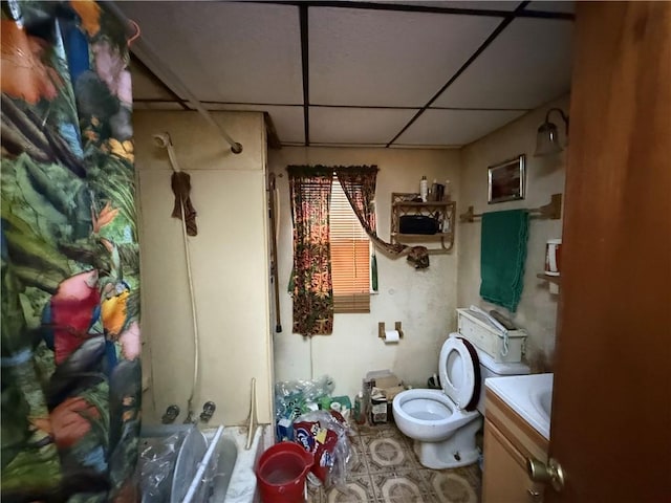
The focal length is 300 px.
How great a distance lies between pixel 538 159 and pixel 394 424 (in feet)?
6.95

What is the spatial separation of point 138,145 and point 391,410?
2492mm

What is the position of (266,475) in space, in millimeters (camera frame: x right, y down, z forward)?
(-371, 1211, 1606)

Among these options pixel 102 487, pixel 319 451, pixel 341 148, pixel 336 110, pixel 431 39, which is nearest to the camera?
pixel 102 487

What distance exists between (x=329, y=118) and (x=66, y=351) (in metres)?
1.59

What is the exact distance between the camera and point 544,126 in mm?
1416

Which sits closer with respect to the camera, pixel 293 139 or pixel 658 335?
pixel 658 335

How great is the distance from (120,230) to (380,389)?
227 centimetres

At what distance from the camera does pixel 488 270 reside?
203cm

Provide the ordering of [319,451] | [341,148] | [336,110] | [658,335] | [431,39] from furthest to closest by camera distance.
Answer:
[341,148], [319,451], [336,110], [431,39], [658,335]

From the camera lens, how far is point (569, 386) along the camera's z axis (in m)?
0.67

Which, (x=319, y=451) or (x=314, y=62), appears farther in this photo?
(x=319, y=451)

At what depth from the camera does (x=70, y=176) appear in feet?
1.65

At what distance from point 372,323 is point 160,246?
1649 millimetres

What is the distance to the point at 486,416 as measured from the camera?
135 cm

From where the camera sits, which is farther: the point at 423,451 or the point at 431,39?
the point at 423,451

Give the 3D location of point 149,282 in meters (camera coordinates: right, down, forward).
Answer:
(-1.00, 0.17, 1.60)

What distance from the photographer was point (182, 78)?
4.05 feet

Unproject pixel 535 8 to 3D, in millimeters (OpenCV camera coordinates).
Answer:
(570, -693, 848)

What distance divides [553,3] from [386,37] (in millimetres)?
462

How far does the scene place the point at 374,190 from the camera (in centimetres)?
237

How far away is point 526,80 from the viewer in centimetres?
127

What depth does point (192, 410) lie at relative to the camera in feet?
5.51
